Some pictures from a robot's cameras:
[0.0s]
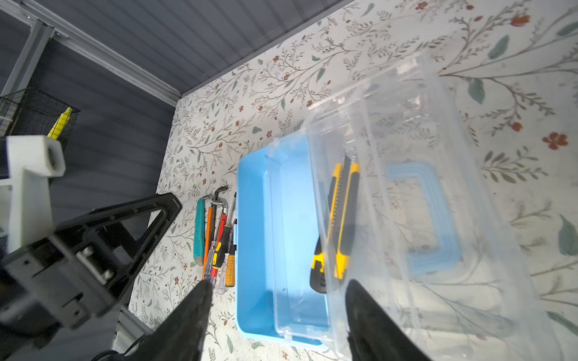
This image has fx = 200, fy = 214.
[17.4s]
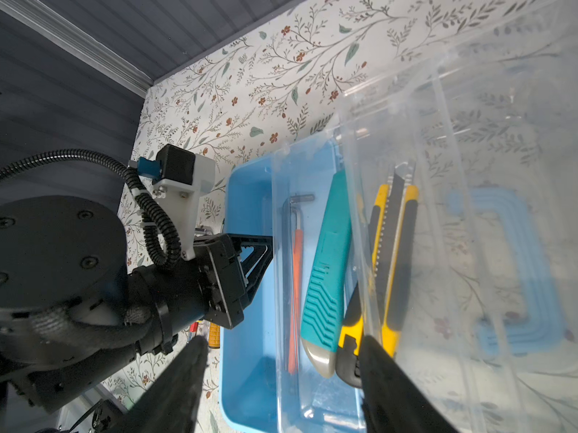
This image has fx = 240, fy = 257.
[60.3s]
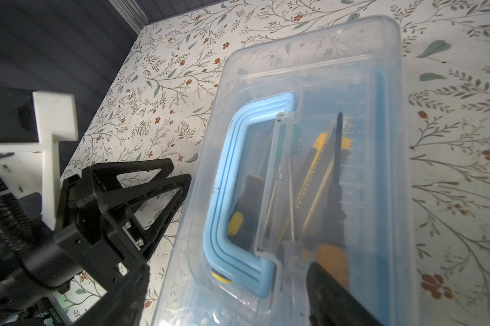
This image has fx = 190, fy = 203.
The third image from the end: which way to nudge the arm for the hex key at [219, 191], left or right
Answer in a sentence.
Measured against the claw, the hex key at [219, 191] lies left.
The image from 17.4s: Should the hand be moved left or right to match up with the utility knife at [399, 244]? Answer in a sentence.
To center on the utility knife at [399, 244], the arm must translate right.
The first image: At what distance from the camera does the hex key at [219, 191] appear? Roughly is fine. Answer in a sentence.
The distance between the lens and the hex key at [219, 191] is 51 cm.
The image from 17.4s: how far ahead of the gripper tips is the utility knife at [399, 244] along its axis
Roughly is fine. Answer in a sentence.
Projected onto the approach axis, the distance from the fingertips to the utility knife at [399, 244] comes to 9 cm.
